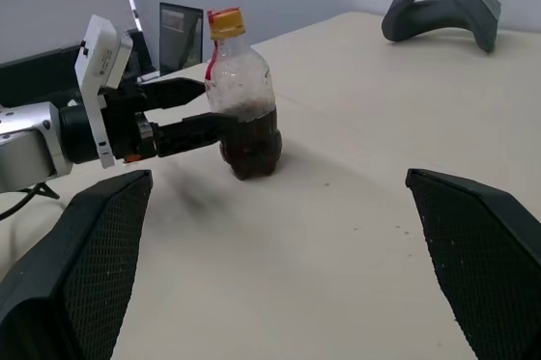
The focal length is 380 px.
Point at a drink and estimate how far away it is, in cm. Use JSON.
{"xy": [251, 150], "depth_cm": 35.2}
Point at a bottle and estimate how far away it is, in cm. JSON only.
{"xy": [239, 78], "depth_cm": 32.7}
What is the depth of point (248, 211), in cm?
33.4
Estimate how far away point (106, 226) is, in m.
0.072
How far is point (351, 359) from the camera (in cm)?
20.7
